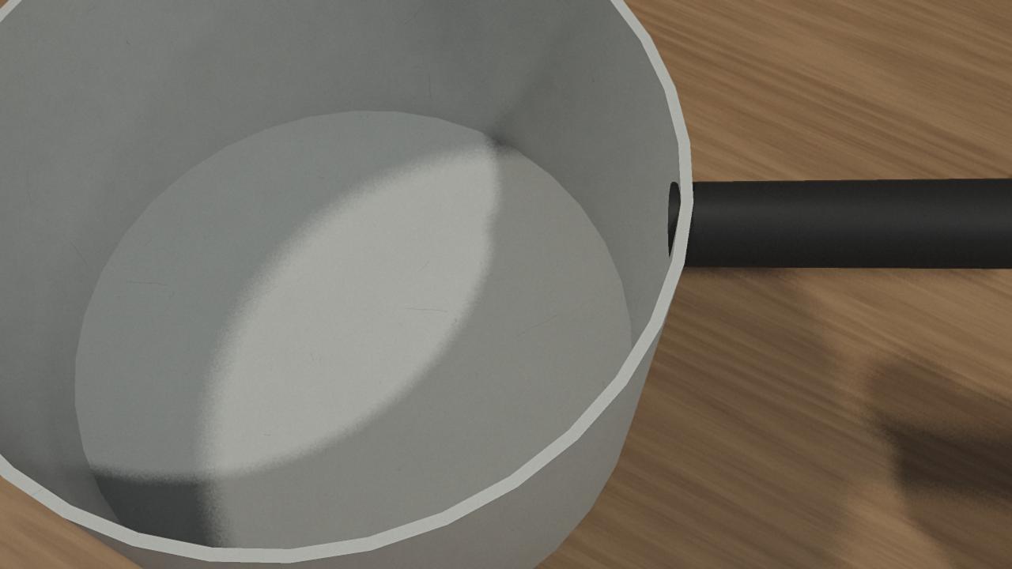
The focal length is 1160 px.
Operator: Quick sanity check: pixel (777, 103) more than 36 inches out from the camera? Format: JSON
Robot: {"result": false}
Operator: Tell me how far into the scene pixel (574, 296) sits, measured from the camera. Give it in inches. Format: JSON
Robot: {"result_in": 15.8}
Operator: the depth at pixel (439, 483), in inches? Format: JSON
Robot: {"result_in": 14.6}
